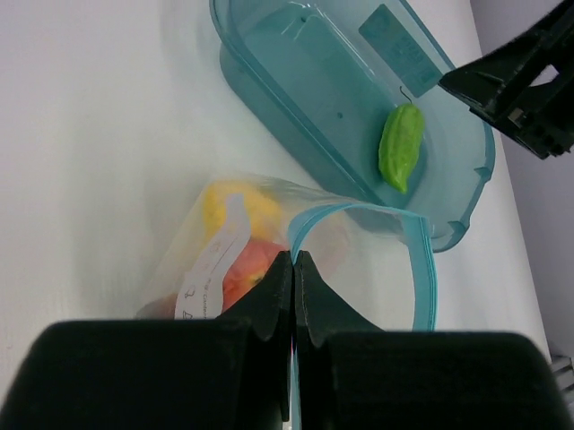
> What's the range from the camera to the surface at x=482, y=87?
0.283 m
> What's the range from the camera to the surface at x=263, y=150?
0.384 m
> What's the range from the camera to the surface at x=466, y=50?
0.631 m
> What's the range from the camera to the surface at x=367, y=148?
0.460 m
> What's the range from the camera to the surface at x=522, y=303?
0.560 m
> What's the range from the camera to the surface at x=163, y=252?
0.314 m
